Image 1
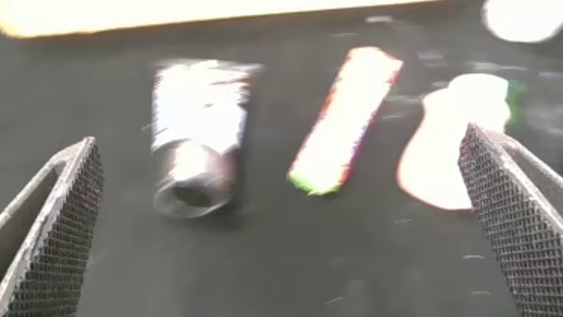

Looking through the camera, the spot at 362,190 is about 36.3 cm away.
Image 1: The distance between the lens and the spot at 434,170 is 35.5 cm.
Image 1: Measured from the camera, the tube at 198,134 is 31.6 cm away.
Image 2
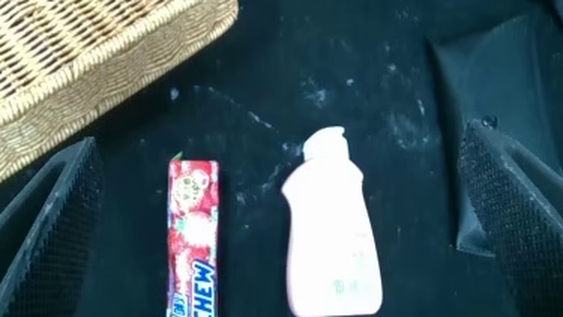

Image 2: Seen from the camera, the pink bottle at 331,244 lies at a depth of 28.3 cm.
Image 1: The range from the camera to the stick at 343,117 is 36.8 cm.
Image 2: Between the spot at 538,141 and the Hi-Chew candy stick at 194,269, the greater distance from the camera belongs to the spot at 538,141.
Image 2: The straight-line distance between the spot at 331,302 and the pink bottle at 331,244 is 3.3 cm.
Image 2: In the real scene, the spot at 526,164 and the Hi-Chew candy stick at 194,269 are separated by 20.4 cm, point to point.
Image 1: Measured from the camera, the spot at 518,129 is 41.5 cm away.
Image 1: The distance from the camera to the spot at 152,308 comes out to 29.8 cm.
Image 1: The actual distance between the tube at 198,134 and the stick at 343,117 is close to 11.3 cm.
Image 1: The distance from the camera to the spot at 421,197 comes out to 36.9 cm.
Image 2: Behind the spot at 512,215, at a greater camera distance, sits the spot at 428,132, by 25.5 cm.
